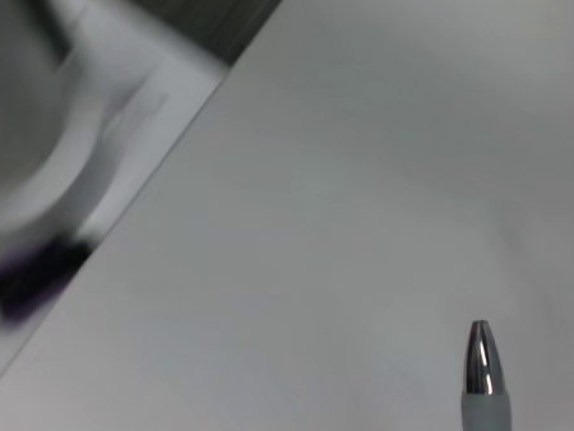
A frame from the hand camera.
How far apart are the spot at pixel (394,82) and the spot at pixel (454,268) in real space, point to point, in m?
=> 0.076 metres
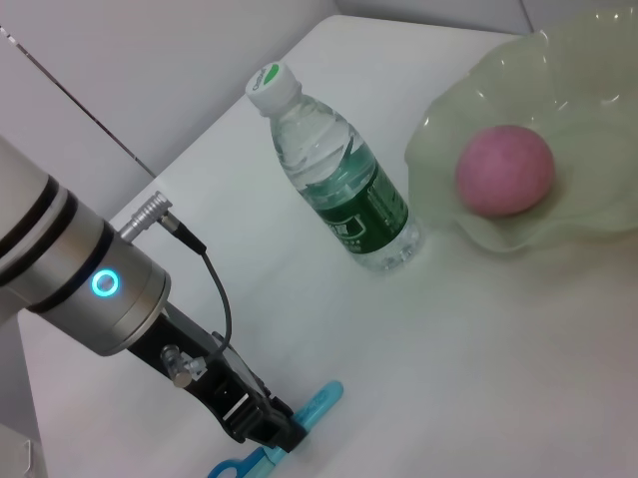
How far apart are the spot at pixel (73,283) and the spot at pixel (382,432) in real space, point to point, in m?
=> 0.203 metres
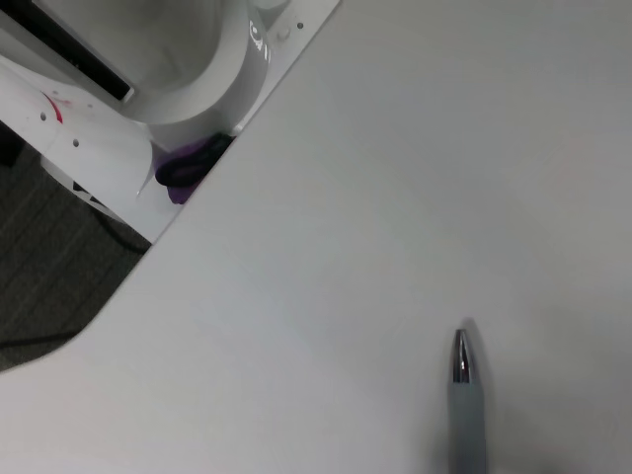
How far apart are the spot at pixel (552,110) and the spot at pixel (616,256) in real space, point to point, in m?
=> 0.052 metres
